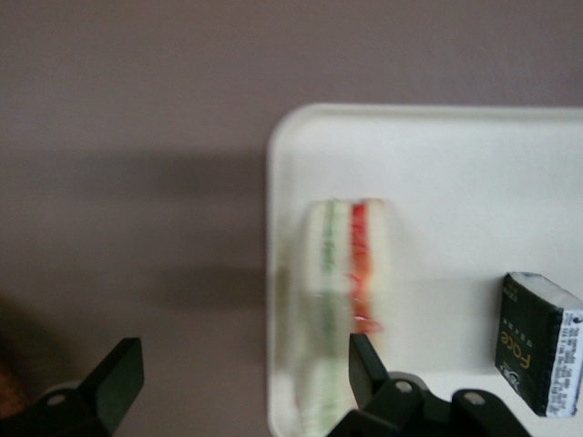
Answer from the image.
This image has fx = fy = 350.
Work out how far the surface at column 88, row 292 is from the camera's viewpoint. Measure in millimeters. 274 mm.
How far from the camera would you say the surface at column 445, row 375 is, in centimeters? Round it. 27 cm.
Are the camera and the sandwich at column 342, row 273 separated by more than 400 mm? No.
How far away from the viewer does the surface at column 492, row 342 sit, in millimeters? 263 mm.
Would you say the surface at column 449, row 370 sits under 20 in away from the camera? Yes.
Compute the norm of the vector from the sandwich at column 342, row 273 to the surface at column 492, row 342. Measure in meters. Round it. 0.14 m.
